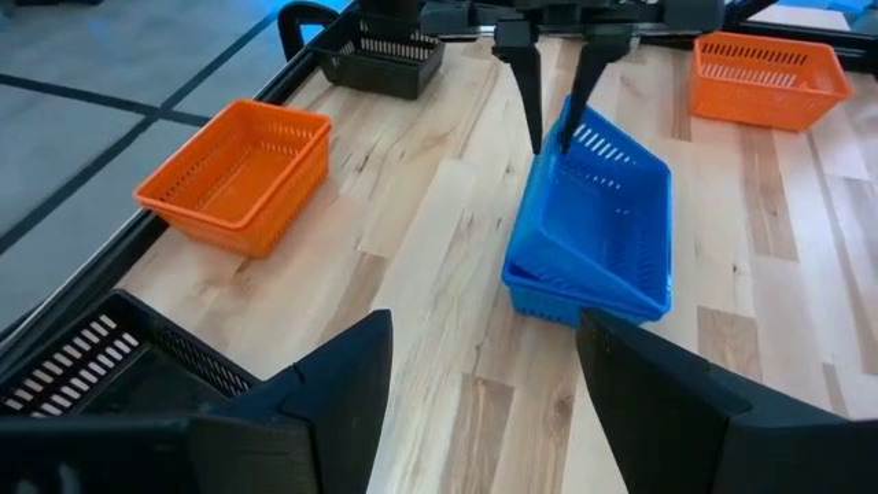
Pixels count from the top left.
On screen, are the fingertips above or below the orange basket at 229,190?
The fingertips appear below the orange basket at 229,190 in the image.
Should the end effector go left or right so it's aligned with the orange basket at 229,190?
Relative to the gripper, the orange basket at 229,190 is on the left.
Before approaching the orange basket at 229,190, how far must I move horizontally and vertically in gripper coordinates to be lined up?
To line the gripper up with the orange basket at 229,190 in its own frame, it should move 23.1 cm to the left and 4.0 cm down.
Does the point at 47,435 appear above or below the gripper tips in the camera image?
The point at 47,435 appears below the gripper tips in the camera image.
